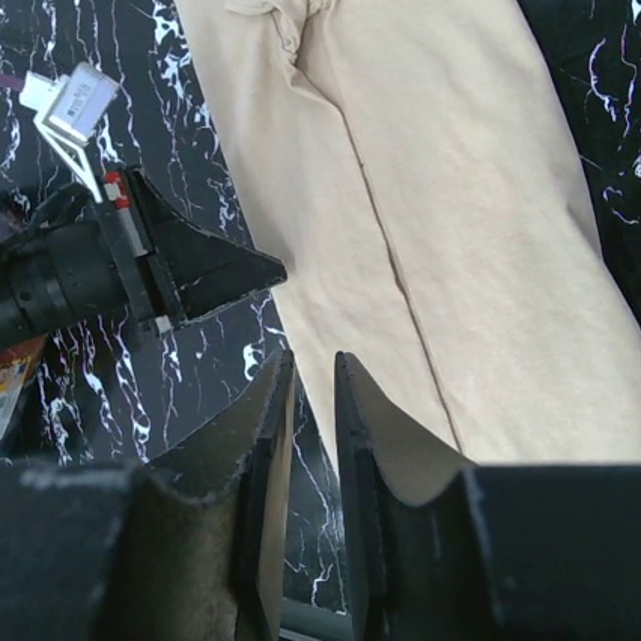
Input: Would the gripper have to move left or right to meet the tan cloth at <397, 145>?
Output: With the gripper as reference, the tan cloth at <397, 145> sits to the right.
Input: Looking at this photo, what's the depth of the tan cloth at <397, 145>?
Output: The depth of the tan cloth at <397, 145> is 35.7 centimeters.
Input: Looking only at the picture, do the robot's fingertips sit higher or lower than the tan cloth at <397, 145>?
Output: The robot's fingertips are lower in the picture.
